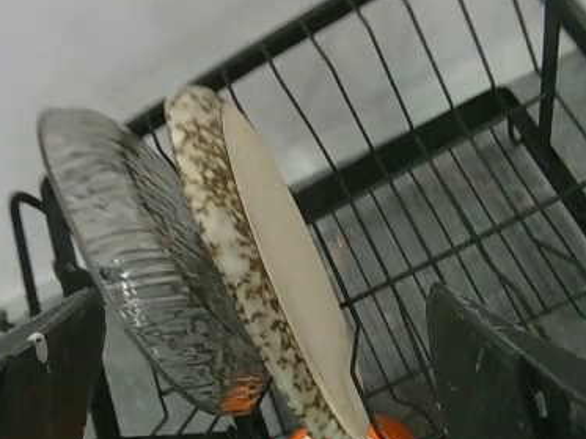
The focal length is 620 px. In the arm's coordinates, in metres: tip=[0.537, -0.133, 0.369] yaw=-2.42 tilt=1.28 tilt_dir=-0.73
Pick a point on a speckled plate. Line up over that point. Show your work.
Speckled plate: at (256, 236)
Spot straight below the gripper: (451, 414)
Error right in the picture: about -0.024 m
Error up in the picture: about 0.037 m
Picture right, in the arm's axes = (cos(yaw), sin(yaw)) = (cos(-2.42), sin(-2.42)) = (-0.751, -0.661)
Picture up, in the arm's axes = (-sin(yaw), cos(yaw)) = (0.661, -0.751)
Move = error right * picture right + error up * picture up = -0.024 * (-0.751, -0.661) + 0.037 * (0.661, -0.751) = (0.042, -0.012) m
Goal = tip + move = (0.537, -0.133) + (0.042, -0.012) = (0.579, -0.145) m
Length of the move = sqrt(0.042^2 + (-0.012)^2) = 0.044 m
Lined up before moving (within 0.02 m)? 0.044 >= 0.02, so no
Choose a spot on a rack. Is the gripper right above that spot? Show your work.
Rack: at (470, 139)
Spot straight below the gripper: (451, 414)
Error right in the picture: about 0.041 m
Error up in the picture: about 0.201 m
Picture right, in the arm's axes = (cos(yaw), sin(yaw)) = (cos(-2.42), sin(-2.42)) = (-0.751, -0.661)
Picture up, in the arm's axes = (-sin(yaw), cos(yaw)) = (0.661, -0.751)
Move = error right * picture right + error up * picture up = 0.041 * (-0.751, -0.661) + 0.201 * (0.661, -0.751) = (0.102, -0.178) m
Goal = tip + move = (0.537, -0.133) + (0.102, -0.178) = (0.639, -0.311) m
Length of the move = sqrt(0.102^2 + (-0.178)^2) = 0.205 m
Lined up (within 0.02 m)? 0.205 >= 0.02, so no
